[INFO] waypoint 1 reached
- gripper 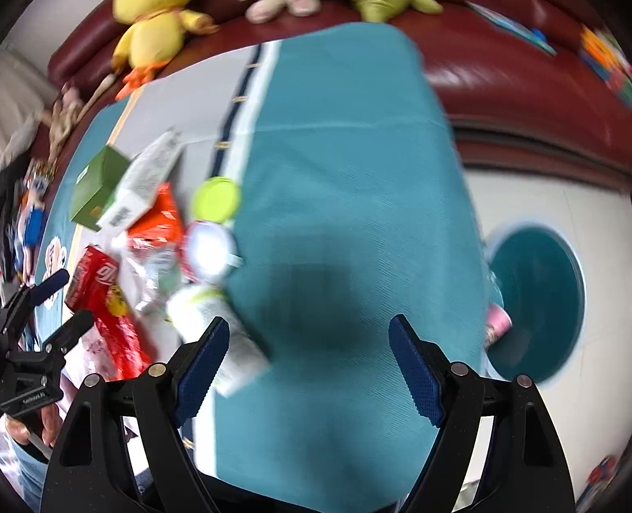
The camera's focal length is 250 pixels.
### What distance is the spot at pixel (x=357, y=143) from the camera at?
236mm

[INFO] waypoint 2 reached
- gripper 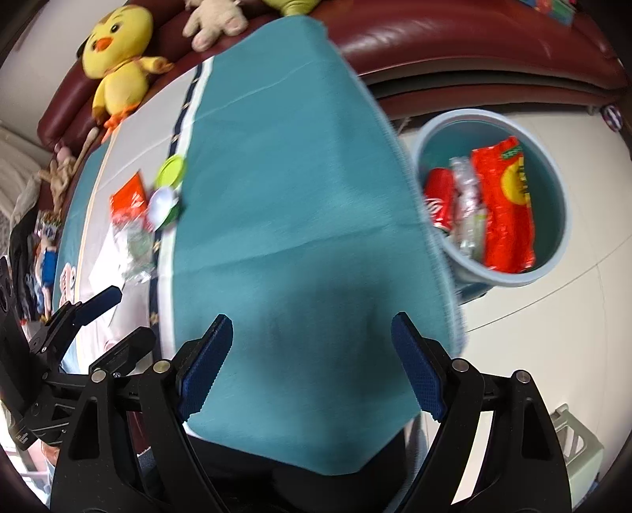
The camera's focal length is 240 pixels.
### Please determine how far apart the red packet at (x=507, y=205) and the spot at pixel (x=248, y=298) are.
318mm

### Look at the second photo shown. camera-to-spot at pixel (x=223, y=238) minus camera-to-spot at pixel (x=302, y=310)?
41mm

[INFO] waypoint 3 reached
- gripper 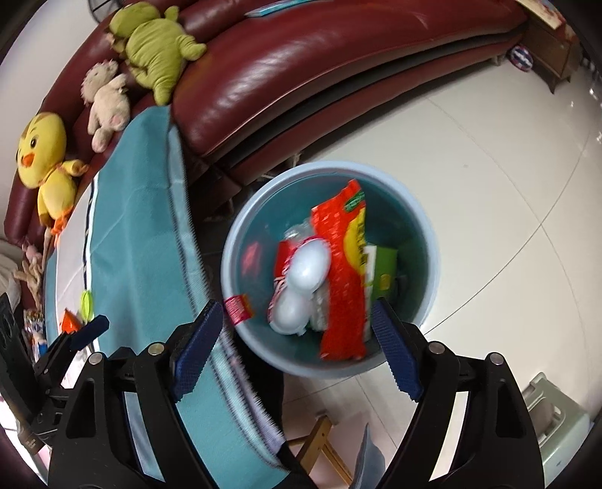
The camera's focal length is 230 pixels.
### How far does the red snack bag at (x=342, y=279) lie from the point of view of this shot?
255mm

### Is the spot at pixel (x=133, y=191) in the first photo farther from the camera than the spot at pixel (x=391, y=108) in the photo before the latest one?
No

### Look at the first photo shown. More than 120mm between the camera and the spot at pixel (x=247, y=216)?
Yes

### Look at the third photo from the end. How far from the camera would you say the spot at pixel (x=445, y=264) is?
187mm

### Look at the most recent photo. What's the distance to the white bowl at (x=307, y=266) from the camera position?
255mm

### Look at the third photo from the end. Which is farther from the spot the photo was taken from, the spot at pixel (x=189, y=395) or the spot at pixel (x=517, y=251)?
The spot at pixel (x=517, y=251)

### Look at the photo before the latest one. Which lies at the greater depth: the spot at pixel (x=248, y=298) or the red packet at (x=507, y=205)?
The red packet at (x=507, y=205)

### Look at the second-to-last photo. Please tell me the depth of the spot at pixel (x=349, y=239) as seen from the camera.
178mm

